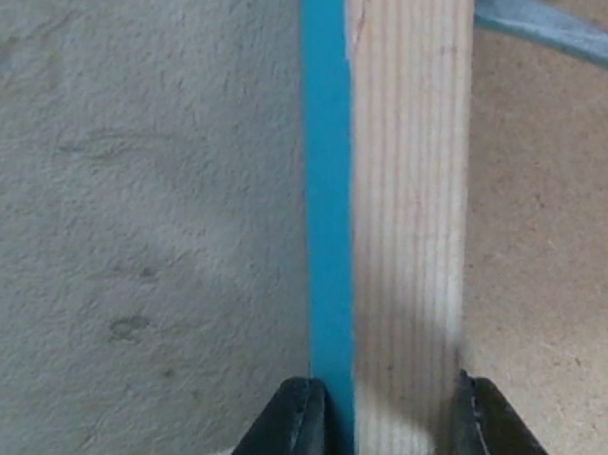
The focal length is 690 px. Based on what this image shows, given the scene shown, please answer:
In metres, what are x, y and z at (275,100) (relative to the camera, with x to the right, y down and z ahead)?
(-0.004, -0.016, 0.089)

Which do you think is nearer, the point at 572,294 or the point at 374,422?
the point at 374,422

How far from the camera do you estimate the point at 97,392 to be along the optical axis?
0.09 m

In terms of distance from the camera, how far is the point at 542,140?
0.10m

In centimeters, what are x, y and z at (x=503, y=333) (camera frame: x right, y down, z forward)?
(3.2, 1.7, 10.9)

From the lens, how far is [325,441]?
0.09 meters

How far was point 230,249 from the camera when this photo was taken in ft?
0.30

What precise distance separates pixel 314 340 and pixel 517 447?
0.03 meters

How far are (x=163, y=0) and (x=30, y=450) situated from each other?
6.0cm

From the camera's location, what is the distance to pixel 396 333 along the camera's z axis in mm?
80

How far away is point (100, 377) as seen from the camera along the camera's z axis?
0.09 metres

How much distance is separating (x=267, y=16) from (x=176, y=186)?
24 mm

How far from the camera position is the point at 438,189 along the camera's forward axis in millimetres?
76

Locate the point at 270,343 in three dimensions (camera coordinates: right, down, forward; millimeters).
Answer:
(-4, 16, 99)

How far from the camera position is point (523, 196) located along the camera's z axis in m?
0.10

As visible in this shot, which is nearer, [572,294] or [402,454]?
[402,454]

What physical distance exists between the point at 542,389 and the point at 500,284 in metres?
0.02

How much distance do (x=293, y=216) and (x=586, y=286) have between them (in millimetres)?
53

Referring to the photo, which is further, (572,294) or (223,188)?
(572,294)

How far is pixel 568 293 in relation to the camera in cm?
11.0
